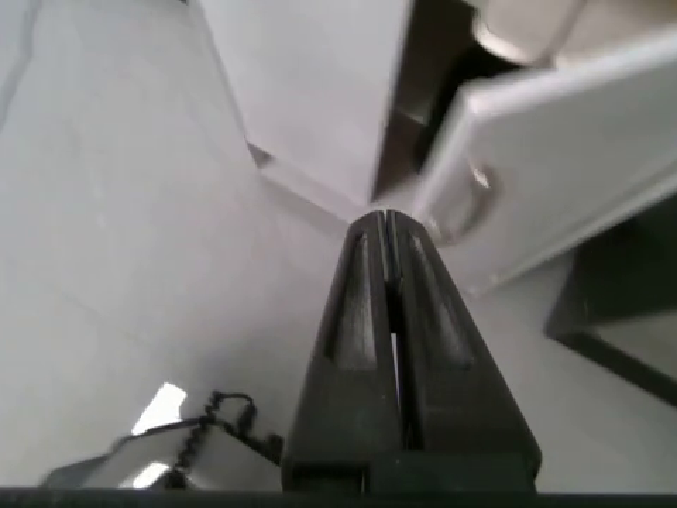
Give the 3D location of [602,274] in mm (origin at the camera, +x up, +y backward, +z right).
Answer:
(-35, -753, 445)

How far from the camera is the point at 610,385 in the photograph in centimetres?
79.1

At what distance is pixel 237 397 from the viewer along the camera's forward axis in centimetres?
78.2

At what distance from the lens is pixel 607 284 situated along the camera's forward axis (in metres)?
0.726

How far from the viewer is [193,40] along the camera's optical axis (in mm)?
959

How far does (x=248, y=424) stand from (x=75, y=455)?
0.966 feet

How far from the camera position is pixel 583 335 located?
734 mm

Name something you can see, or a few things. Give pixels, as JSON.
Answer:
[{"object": "open cabinet door", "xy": [638, 127]}]

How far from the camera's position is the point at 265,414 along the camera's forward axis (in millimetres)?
763

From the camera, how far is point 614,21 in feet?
1.265

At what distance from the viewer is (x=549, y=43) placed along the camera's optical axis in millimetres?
392

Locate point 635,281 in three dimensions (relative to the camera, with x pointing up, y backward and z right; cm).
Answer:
(-4.1, -65.4, 43.6)
